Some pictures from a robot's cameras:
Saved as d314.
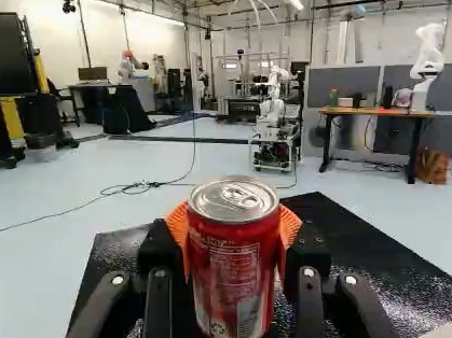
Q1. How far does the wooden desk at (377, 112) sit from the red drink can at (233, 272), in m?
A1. 3.05m.

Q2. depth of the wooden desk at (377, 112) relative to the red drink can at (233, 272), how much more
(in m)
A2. 2.51m.

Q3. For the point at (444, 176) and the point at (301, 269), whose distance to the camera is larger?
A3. The point at (444, 176).

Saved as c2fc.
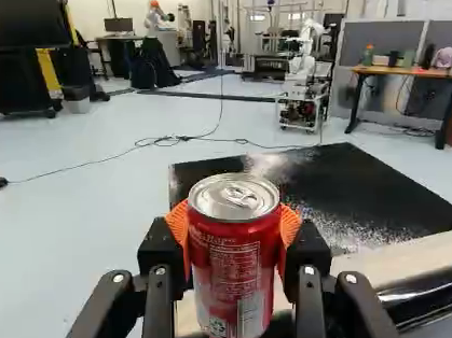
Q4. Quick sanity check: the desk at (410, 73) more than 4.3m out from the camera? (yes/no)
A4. No.

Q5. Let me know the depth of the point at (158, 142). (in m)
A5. 2.82m.

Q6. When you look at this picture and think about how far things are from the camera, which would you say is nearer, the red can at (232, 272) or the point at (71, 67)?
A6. The red can at (232, 272).

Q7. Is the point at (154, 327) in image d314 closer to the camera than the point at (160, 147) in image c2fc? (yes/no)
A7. Yes.

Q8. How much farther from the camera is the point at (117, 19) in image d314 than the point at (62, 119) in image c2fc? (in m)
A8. 3.06m.

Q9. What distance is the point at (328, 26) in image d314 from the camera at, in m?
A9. 6.95m.

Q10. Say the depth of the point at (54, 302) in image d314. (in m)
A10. 1.33m.

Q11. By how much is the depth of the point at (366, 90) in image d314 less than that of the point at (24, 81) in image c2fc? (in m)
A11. 0.47m.

